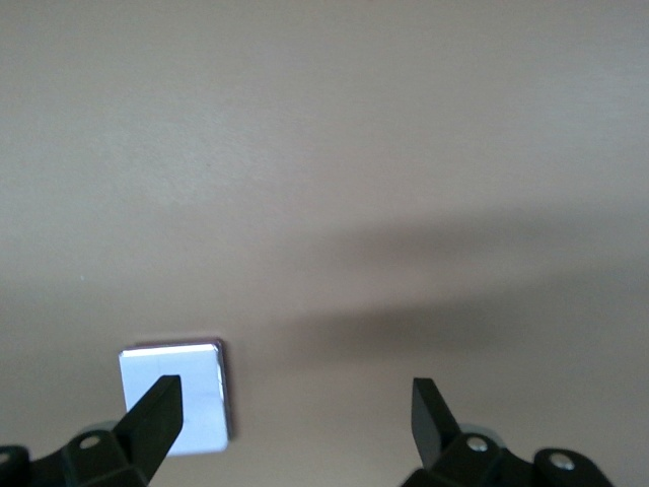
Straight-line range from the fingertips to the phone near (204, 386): 0.15 m.
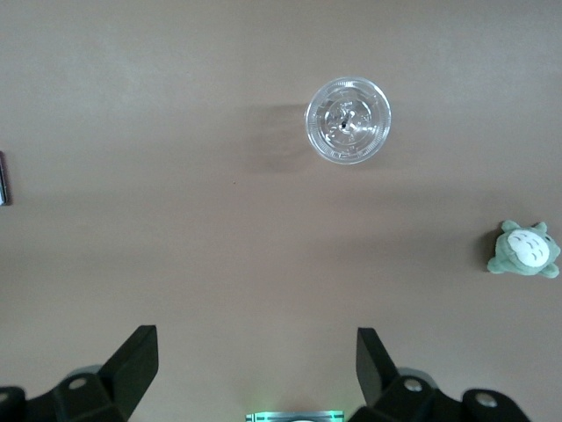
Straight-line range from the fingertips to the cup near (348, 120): 0.29 m.
